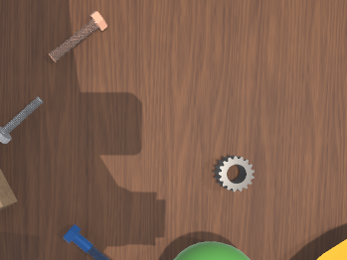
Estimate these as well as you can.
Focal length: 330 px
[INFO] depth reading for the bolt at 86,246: 23.0 centimetres
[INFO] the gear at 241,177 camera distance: 23.9 centimetres
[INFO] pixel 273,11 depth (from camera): 25.8 centimetres
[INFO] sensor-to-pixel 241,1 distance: 25.7 centimetres
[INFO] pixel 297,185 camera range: 25.0 centimetres
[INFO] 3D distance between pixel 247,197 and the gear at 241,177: 2.0 centimetres
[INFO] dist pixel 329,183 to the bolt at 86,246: 18.8 centimetres
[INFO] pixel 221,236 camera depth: 24.5 centimetres
